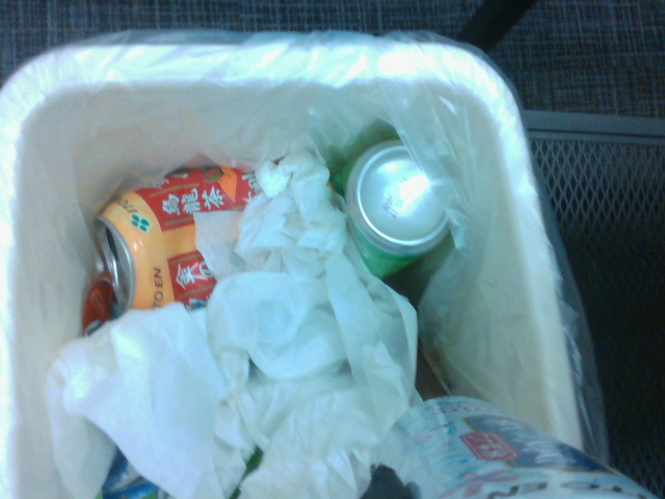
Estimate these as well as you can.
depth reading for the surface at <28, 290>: 0.279m.
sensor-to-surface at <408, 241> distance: 0.364m.
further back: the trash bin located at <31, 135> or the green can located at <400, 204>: The green can.
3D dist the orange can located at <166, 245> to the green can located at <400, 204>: 0.142m.
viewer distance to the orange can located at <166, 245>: 0.381m.
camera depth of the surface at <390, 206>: 0.357m.
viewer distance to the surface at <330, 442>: 0.332m.
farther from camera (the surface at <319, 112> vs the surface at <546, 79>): The surface at <546, 79>.
